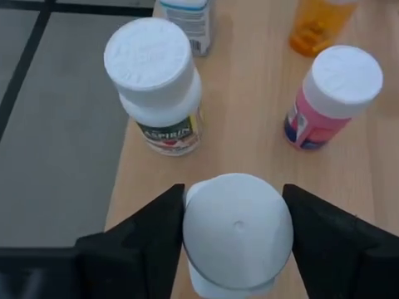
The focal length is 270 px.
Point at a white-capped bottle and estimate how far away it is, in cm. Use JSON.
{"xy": [236, 231], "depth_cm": 8.7}
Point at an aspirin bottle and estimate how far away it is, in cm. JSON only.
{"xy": [156, 83], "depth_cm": 12.6}
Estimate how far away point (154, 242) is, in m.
0.064
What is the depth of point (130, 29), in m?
0.133
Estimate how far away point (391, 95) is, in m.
0.391
